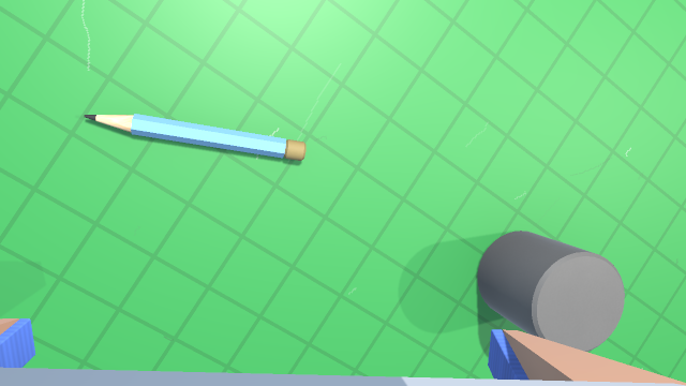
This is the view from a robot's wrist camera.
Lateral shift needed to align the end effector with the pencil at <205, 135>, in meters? left by 0.041 m
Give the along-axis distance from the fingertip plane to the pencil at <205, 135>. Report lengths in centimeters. 11.5 cm
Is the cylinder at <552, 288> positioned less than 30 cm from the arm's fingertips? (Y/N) Y
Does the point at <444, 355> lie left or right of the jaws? right
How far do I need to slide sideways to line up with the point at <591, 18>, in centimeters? right by 13.8 cm
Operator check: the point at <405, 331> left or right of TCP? right
